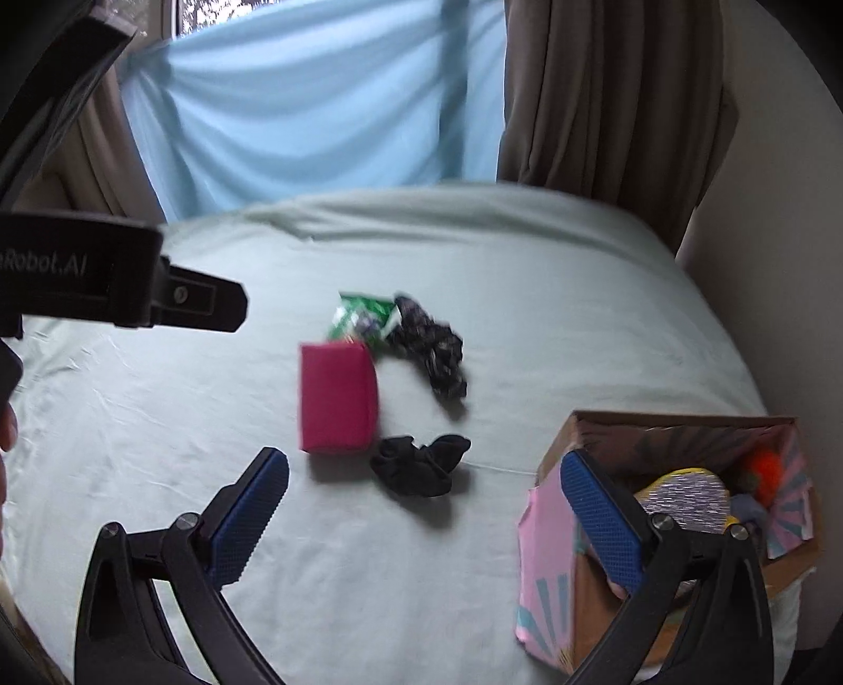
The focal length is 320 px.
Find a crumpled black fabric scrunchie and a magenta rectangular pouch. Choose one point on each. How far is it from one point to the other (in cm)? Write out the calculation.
Crumpled black fabric scrunchie: pixel (419, 464), depth ≈ 23.3 cm
Magenta rectangular pouch: pixel (337, 398), depth ≈ 25.3 cm
Offset across the image ≈ 8.1 cm
Depth offset = 25.3 − 23.3 = 2.0 cm
Total distance = √(offset across the image² + depth offset²) = √(8.1² + 2.0²) = 8.3 cm
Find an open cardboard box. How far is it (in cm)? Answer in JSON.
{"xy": [680, 422], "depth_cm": 17.6}
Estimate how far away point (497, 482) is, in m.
0.254
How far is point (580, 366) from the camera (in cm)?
33.2
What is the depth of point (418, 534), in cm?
22.6
